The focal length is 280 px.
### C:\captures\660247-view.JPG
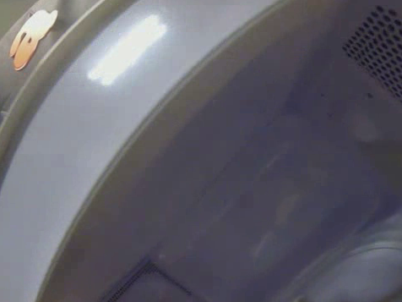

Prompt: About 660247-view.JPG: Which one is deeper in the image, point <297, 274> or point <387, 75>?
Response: Point <297, 274>.

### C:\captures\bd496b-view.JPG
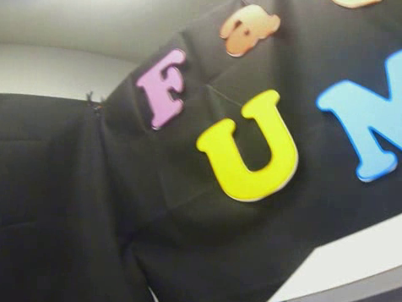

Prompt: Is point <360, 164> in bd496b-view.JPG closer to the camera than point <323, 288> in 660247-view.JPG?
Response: No.

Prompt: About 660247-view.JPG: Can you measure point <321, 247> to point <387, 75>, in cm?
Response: 21.5 centimeters.

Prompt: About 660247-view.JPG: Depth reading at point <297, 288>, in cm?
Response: 25.1 centimeters.

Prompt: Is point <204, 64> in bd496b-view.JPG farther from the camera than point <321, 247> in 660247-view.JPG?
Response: Yes.

